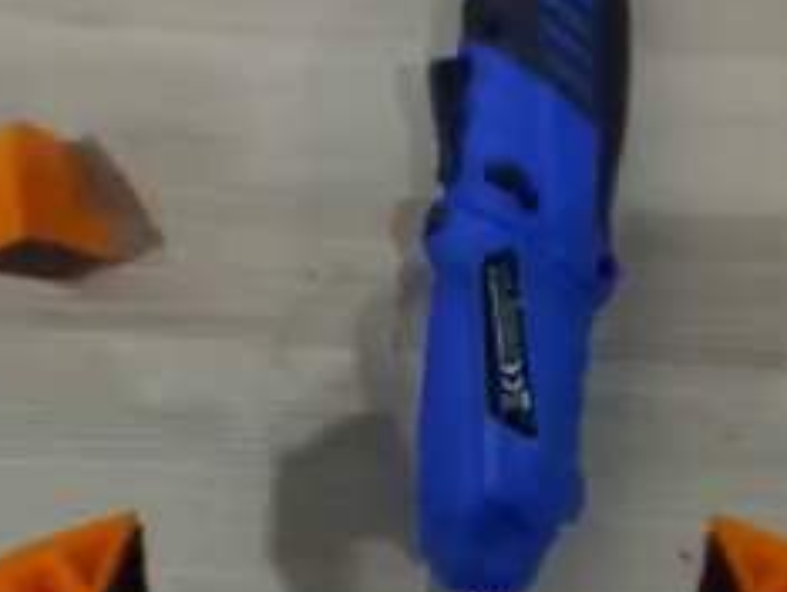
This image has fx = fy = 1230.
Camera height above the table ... 378mm
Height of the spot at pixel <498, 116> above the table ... 37mm
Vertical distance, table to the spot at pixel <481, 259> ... 41mm
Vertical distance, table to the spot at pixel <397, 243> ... 0mm
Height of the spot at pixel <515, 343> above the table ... 44mm
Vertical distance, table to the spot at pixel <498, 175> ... 38mm
